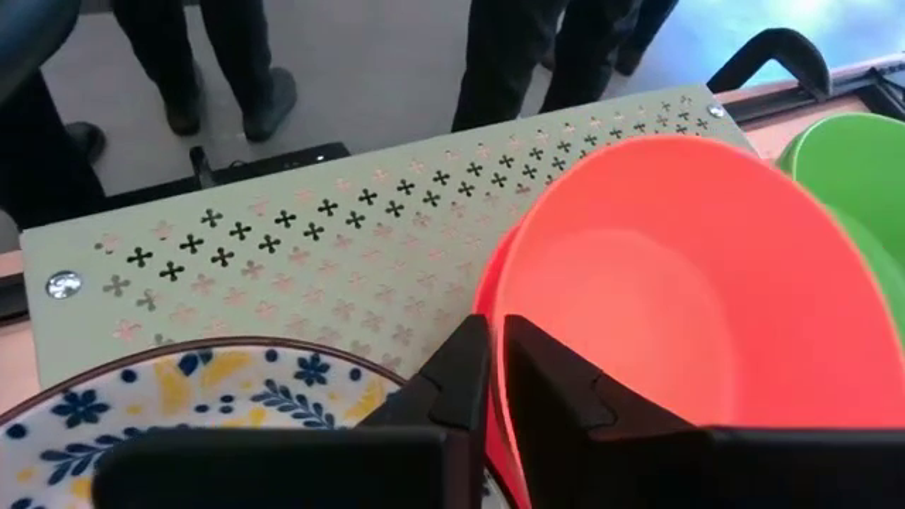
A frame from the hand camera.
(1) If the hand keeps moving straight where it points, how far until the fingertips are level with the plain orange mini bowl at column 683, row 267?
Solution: 5 cm
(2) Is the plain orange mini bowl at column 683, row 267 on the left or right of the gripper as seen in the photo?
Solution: right
